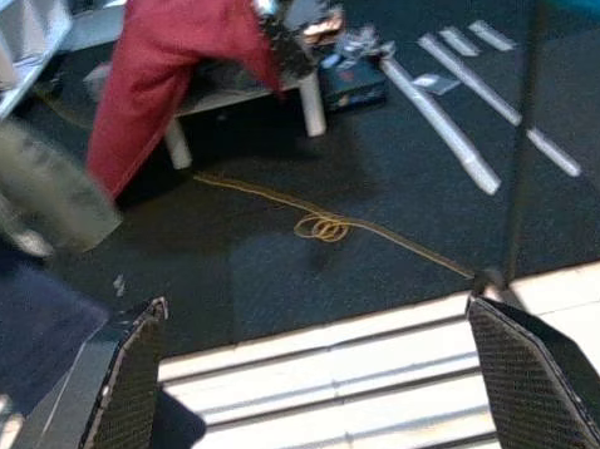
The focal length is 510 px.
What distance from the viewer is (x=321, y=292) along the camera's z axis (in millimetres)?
1096

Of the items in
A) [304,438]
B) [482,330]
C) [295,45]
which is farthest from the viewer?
[295,45]

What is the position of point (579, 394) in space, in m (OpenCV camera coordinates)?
(0.041, 0.025, 0.076)

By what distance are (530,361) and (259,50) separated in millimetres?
1251

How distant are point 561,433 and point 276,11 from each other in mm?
1313

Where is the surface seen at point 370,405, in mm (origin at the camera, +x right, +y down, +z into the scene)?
(123, 318, 894)

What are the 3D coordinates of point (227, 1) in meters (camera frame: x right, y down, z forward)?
(-0.182, -0.554, 1.292)

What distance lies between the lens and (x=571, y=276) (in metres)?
1.036

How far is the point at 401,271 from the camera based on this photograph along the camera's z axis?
111.0 centimetres

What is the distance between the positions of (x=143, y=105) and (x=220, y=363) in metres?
0.698

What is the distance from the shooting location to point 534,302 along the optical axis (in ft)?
3.255

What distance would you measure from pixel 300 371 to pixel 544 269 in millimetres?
532

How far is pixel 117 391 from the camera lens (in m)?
0.079

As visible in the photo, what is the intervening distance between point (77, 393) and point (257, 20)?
1.252 meters

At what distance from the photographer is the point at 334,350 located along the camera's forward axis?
38.82 inches

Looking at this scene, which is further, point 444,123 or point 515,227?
point 444,123

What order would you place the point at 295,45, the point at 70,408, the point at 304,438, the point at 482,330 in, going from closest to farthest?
the point at 70,408 < the point at 482,330 < the point at 304,438 < the point at 295,45

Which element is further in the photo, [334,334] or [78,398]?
[334,334]

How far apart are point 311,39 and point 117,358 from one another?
134.1 centimetres

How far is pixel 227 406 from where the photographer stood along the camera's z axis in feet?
3.031

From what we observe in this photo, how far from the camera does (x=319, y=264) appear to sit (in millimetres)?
1167

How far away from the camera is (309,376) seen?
953 mm
